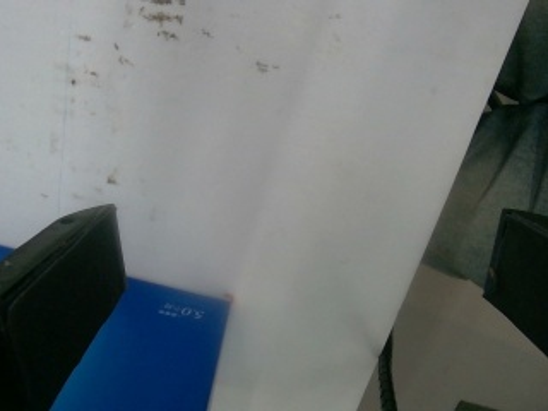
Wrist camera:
Input: What's the camera's distance to the surface at x=394, y=232 (millimetres)?
Output: Approx. 298 millimetres
Input: Give me the depth of the surface at x=324, y=367. Report lengths in millimetres.
Output: Approx. 339 millimetres
Input: The surface at x=295, y=339 or the surface at x=485, y=28: which one is nearer the camera?
Output: The surface at x=485, y=28
Input: please estimate depth for the surface at x=444, y=300
Report lengths in millimetres.
Output: Approx. 1023 millimetres
Input: how far away is the surface at x=530, y=192 from the camera in this shot
Report lengths in millimetres.
Output: Approx. 394 millimetres
